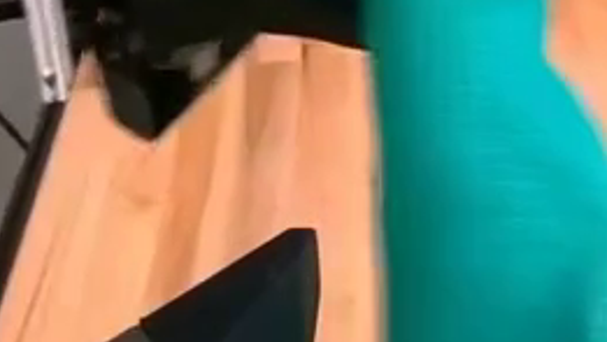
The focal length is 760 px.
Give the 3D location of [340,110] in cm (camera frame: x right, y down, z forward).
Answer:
(2.9, -4.4, 54.2)

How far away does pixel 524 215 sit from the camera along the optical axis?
97 mm

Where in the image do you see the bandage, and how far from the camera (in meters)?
(484, 222), 0.096 meters

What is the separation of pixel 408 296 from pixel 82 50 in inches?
23.32

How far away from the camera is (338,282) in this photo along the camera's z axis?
1.516 ft

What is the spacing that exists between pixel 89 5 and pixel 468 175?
4.30 inches

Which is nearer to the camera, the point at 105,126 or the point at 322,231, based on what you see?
the point at 322,231

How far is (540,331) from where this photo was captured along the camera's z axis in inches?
3.59

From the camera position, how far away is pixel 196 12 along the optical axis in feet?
0.523

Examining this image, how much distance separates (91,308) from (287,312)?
17.13 inches

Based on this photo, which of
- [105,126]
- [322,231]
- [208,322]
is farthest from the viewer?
[105,126]

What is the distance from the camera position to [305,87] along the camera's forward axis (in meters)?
0.563

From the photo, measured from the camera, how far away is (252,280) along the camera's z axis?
89mm

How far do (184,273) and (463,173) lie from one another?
413 millimetres

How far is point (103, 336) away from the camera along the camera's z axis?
48.6 cm

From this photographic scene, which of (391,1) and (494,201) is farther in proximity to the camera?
(391,1)

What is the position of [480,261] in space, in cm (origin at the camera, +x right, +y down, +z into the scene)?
(2.3, 1.2, 9.5)

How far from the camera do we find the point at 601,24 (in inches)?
20.63
